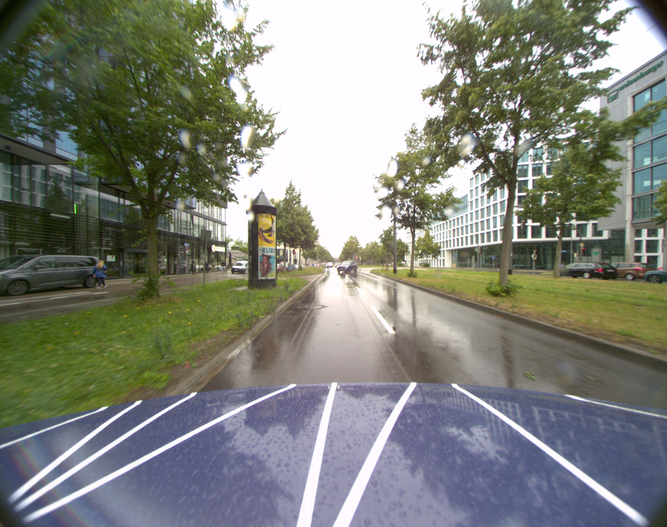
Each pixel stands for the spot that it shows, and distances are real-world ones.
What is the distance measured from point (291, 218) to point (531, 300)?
68.7 feet

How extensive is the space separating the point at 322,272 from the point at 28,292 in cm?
2461

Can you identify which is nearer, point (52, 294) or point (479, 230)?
point (52, 294)

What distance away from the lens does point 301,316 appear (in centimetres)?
709

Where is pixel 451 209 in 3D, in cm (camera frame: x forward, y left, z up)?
(1452, -724, 351)

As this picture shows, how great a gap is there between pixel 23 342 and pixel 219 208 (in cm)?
747

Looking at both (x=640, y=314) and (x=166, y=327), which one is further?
(x=640, y=314)

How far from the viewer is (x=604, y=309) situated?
22.7 ft

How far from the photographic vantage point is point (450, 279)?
56.5 ft

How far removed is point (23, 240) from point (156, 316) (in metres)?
18.0

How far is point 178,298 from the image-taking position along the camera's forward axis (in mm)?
9369

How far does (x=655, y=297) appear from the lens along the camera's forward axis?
8.89 m

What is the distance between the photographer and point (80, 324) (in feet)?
18.8

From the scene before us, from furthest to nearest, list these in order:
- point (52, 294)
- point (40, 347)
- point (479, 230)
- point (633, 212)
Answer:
point (479, 230)
point (633, 212)
point (52, 294)
point (40, 347)

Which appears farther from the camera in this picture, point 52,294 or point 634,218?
point 634,218

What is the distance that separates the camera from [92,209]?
1914cm

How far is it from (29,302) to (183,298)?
6.43 m

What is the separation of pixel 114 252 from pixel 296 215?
17149 millimetres

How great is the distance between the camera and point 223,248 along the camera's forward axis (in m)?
38.1

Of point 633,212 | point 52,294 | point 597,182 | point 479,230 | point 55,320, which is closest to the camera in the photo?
point 55,320

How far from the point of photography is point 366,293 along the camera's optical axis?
11406 millimetres

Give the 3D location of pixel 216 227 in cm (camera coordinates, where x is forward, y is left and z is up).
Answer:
(3778, 1914, 624)

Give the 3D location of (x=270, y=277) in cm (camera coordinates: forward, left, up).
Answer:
(1230, 339, -58)
